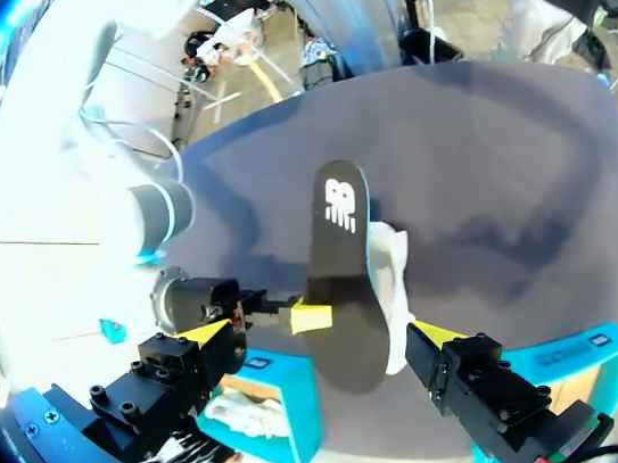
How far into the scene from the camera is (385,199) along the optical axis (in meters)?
0.448

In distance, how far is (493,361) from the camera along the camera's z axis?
55 millimetres

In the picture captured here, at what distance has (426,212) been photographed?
0.412 m

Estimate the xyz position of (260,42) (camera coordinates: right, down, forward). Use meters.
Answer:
(-0.463, -1.677, 1.625)

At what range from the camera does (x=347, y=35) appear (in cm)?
59.4

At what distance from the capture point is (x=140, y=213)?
0.264m

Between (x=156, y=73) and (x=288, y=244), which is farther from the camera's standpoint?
(x=156, y=73)

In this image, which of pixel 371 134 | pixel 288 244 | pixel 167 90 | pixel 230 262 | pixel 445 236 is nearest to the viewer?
pixel 445 236

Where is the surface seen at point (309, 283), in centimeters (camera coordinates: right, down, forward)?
(0.0, 5.3, 23.9)

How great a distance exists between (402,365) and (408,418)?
0.187 m

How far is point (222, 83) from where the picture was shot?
1852 millimetres

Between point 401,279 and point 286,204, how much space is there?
30.6cm

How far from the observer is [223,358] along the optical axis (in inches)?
3.73

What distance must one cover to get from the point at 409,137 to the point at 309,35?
107.1 centimetres

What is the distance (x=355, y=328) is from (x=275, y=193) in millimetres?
407

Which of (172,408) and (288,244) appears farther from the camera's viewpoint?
(288,244)

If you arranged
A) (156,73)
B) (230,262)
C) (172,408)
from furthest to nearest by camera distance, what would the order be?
(156,73) > (230,262) > (172,408)

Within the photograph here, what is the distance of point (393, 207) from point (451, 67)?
0.368 metres

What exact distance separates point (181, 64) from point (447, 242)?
294.8cm

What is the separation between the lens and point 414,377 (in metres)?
0.399

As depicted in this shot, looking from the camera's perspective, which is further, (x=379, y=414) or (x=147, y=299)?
(x=379, y=414)

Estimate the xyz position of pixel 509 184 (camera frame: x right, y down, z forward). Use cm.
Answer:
(37.9, -9.1, 33.5)

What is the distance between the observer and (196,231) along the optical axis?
0.692m
